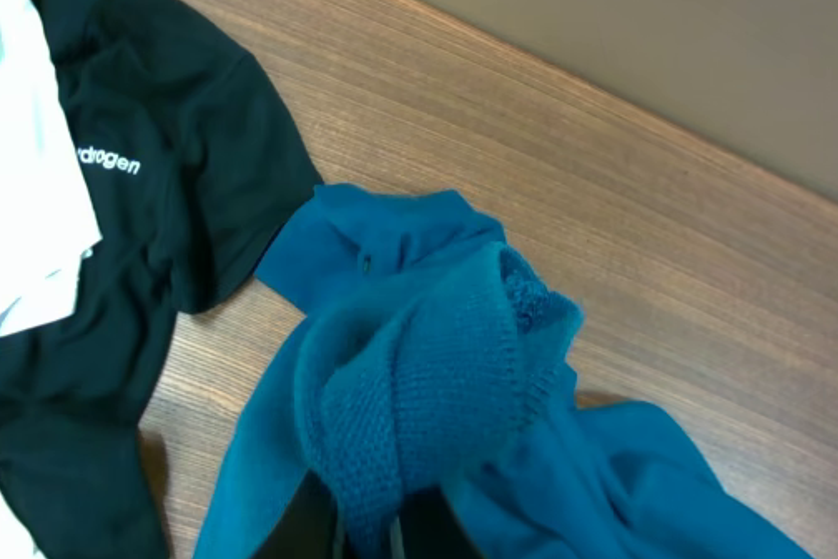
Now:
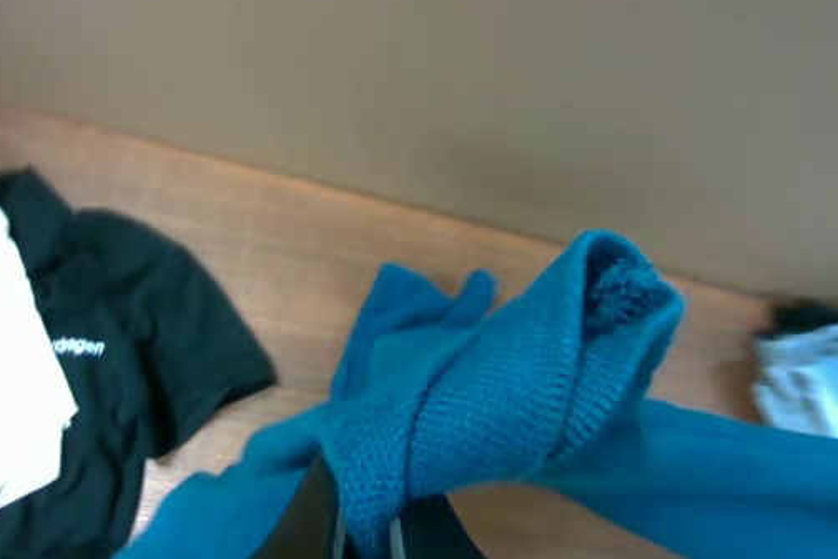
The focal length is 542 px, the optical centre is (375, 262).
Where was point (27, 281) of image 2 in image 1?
[51, 66]
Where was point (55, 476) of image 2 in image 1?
[69, 312]
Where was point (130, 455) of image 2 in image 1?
[160, 304]
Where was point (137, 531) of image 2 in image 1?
[160, 393]
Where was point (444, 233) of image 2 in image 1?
[580, 102]
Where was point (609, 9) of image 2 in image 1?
out of view
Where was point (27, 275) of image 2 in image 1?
[51, 57]
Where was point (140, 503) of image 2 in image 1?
[166, 362]
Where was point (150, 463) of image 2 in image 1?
[183, 318]
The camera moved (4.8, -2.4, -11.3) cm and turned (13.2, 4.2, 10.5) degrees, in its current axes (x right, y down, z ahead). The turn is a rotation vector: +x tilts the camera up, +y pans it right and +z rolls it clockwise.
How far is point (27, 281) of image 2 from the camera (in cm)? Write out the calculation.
In image 1: (51, 66)
Lens distortion: small
With the camera's turn undone = (51, 66) rotated by (-13.2, -4.2, -10.5) degrees = (-9, 257)
Shift in x = -9 - 27 = -36 px
Pixels from centre = -9 - 375 = -384 px
Depth = (focal length * move right - pixels from centre * move ahead) / shift = (542 * 4.8 - (-384) * (-11.3)) / (-36) = (2601.6 - 4339.2) / (-36) = -1737.6 / (-36) = 48.3 cm
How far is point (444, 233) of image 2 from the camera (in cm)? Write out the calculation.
In image 1: (580, 102)
Lens distortion: small
With the camera's turn undone = (580, 102) rotated by (-13.2, -4.2, -10.5) degrees = (509, 204)
Shift in x = 509 - 444 = 65 px
Pixels from centre = 509 - 375 = 134 px
Depth = (focal length * move right - pixels from centre * move ahead) / shift = (542 * 4.8 - 134 * (-11.3)) / 65 = (2601.6 - (-1514.2)) / 65 = 4115.8 / 65 = 63.3 cm
